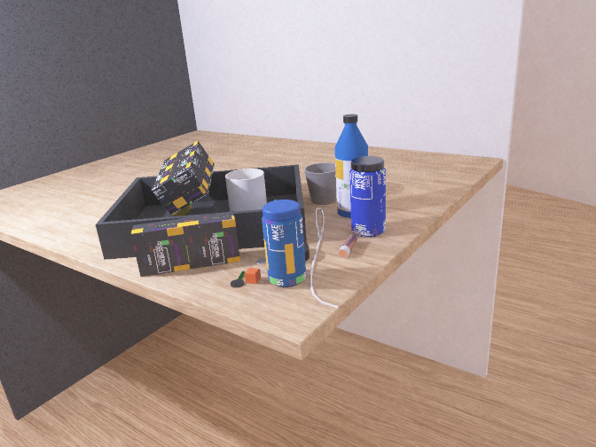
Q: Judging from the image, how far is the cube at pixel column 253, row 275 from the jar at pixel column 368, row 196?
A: ~0.27 m
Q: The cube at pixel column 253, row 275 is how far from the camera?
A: ~0.84 m
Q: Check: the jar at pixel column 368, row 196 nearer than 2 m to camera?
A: Yep
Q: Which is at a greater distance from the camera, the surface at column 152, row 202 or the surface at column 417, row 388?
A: The surface at column 417, row 388
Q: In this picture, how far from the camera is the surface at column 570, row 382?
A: ~1.64 m
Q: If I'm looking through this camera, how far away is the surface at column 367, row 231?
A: ~0.97 m
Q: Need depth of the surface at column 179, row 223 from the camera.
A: ~0.89 m
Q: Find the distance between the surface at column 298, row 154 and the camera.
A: ~1.60 m
